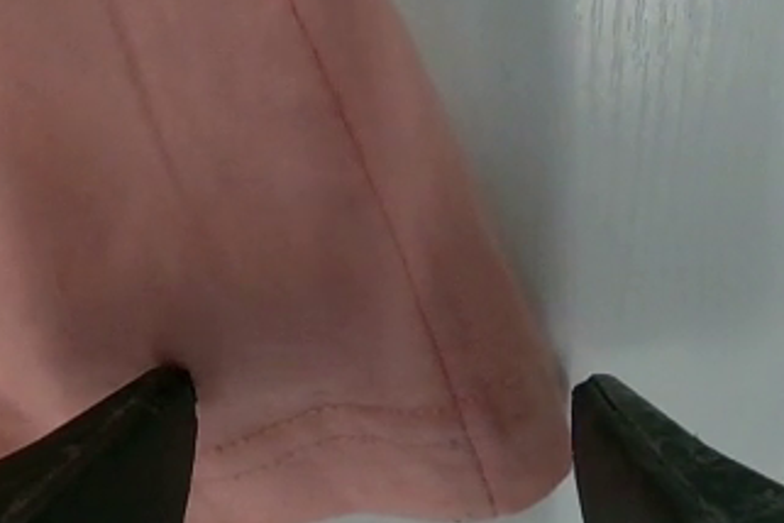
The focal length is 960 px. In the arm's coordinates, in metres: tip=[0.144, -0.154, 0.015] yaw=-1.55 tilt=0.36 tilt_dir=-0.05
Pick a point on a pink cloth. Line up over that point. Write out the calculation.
Pink cloth: at (32, 94)
Spot straight below the gripper: (385, 364)
Error right in the picture ≈ -0.044 m
Error up in the picture ≈ 0.048 m
Picture right, in the arm's axes = (cos(yaw), sin(yaw)) = (cos(-1.55), sin(-1.55)) = (0.021, -1.000)
Picture up, in the arm's axes = (-sin(yaw), cos(yaw)) = (1.000, 0.021)
Move = error right × picture right + error up × picture up = -0.044 × (0.021, -1.000) + 0.048 × (1.000, 0.021) = (0.047, 0.045) m
New position = tip + move = (0.144, -0.154) + (0.047, 0.045) = (0.191, -0.109) m
Distance to move = √(0.047² + 0.045²) = 0.065 m
Lined up before the move (within 0.02 m)? 0.065 ≥ 0.02, so no
